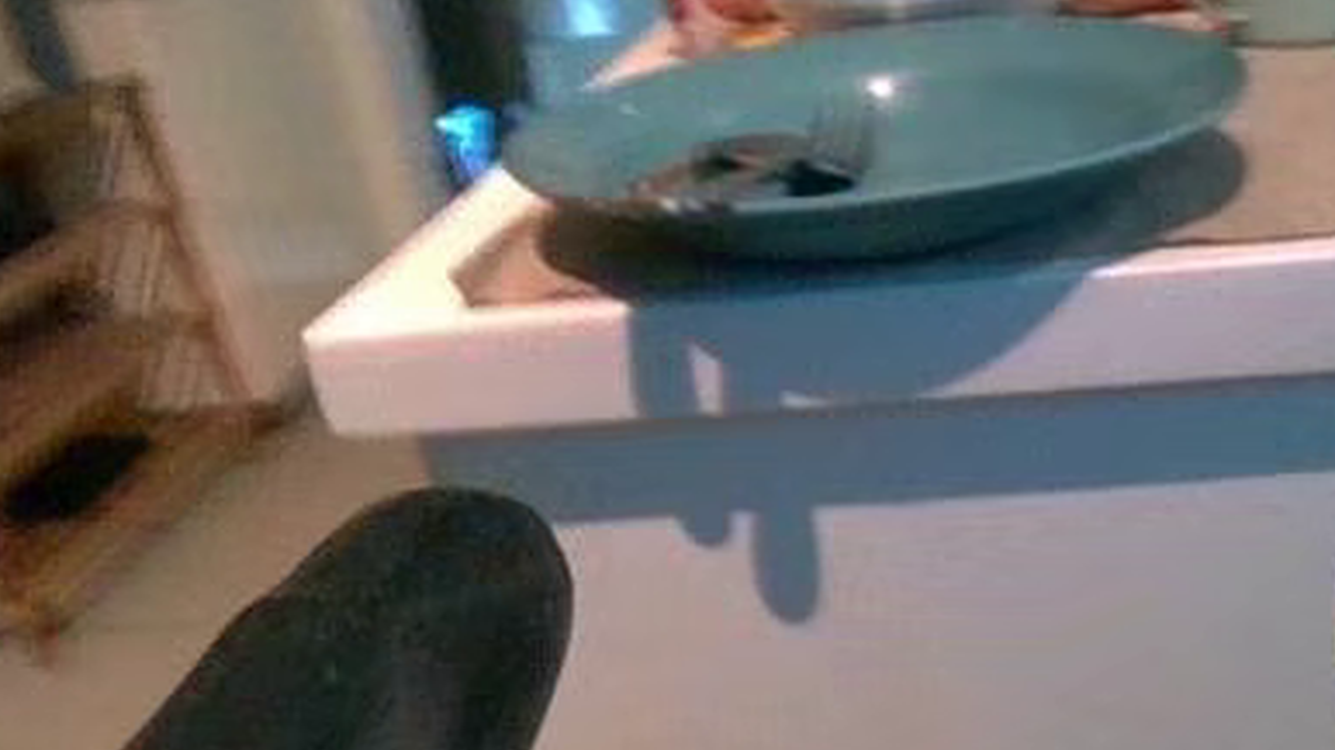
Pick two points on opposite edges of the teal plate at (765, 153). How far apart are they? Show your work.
Actual span ≈ 21.5 cm
Edge pixels: (510, 177), (1230, 112)
Span in the image = √((1230 - 510)² + (177 - 112)²) = 723 px
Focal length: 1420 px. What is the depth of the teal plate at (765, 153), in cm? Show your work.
Distance from the camera = focal length · actual span / span in the image = 1420 · 21.5 / 723 = 42.2 cm
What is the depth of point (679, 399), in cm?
36.6
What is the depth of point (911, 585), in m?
0.39
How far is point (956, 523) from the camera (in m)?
0.38
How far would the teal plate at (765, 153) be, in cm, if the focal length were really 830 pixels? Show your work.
Distance from the camera = focal length · actual span / span in the image = 830 · 21.5 / 723 = 24.7 cm
